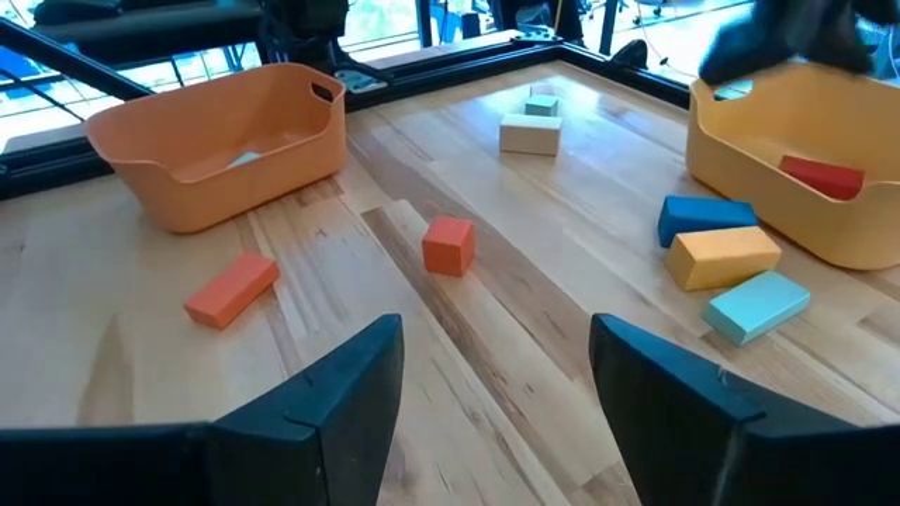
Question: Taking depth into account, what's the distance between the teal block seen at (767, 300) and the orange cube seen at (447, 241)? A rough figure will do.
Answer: approx. 0.21 metres

